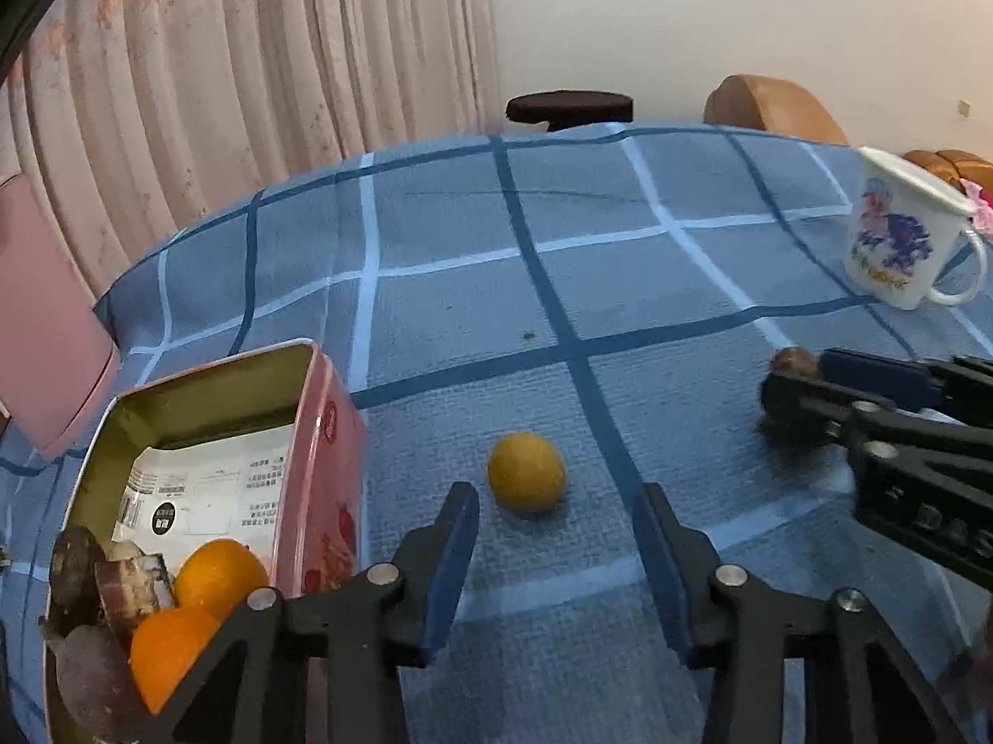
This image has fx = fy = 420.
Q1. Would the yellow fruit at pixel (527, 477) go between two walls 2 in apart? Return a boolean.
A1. True

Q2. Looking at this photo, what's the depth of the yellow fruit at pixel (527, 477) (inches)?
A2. 5.2 in

